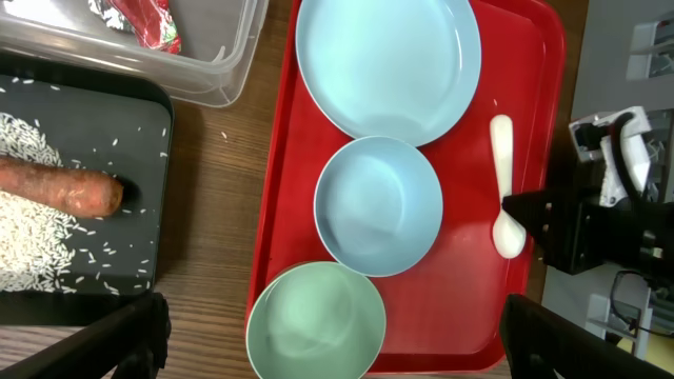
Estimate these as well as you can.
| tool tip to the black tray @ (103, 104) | 27.7 centimeters |
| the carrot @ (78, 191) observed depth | 23.9 centimeters |
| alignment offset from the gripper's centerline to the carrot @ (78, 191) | left by 18.3 centimeters and down by 3.3 centimeters |
